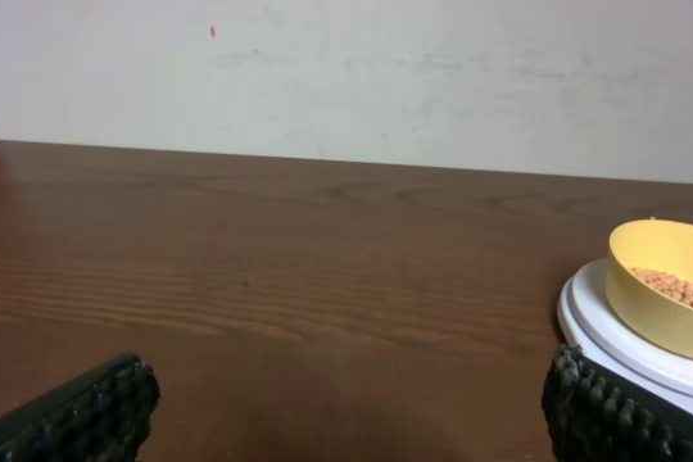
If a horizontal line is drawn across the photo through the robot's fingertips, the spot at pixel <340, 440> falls below it.
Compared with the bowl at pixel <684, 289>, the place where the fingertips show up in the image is lower.
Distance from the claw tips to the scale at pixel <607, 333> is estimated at 269 millimeters.
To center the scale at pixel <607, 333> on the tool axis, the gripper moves 179 millimeters to the right and 120 millimeters down.
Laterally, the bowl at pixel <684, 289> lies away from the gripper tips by 258 millimeters to the right.
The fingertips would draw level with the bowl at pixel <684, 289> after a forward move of 199 millimeters.
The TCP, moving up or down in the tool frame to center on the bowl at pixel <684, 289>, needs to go 110 millimeters down.
